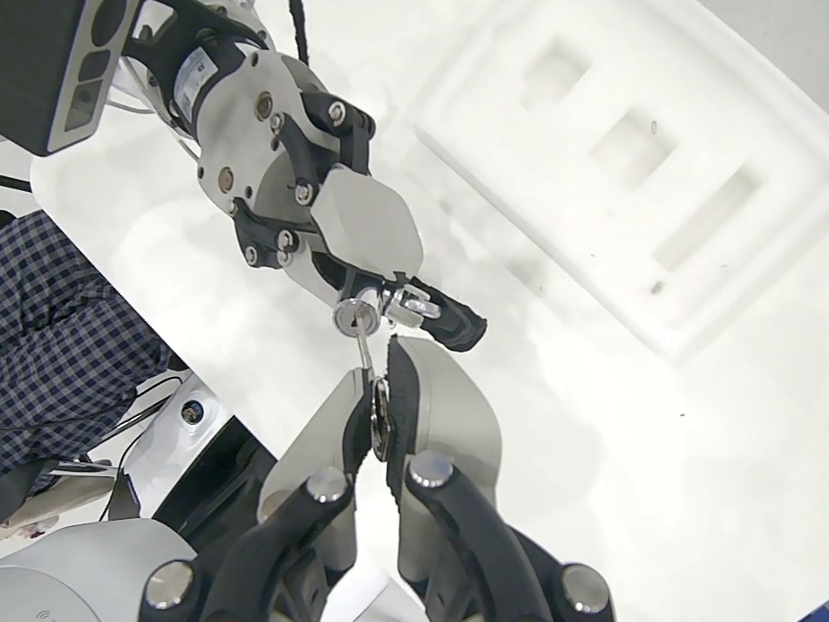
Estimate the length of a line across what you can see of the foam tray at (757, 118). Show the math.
Real span ≈ 22.9 cm
Edge pixels: (541, 247), (734, 33)
Span in pixels = √((734 - 541)² + (247 - 33)²) = 288 px
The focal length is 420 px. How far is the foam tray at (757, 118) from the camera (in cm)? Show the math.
Depth = focal length × real span / span in pixels = 420 × 22.9 / 288 = 33.4 cm
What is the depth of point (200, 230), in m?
0.47
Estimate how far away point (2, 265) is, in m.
0.63
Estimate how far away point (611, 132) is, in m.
0.34
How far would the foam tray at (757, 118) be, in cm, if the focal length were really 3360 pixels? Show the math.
Depth = focal length × real span / span in pixels = 3360 × 22.9 / 288 = 267.2 cm
